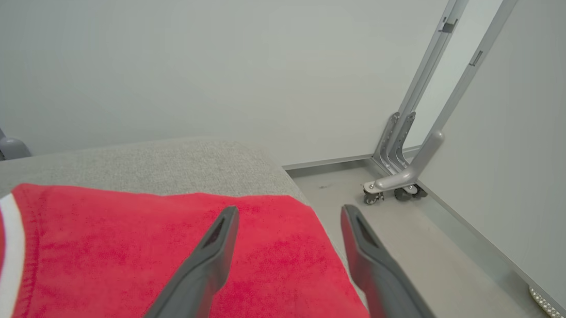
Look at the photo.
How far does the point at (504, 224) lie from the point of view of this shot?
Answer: Around 21.9 inches.
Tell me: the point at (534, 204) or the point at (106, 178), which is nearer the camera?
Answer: The point at (106, 178).
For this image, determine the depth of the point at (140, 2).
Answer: Somewhere near 17.2 inches.
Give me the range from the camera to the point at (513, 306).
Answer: The depth is 21.7 inches.
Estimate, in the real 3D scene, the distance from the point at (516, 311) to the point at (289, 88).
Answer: 29.9 inches
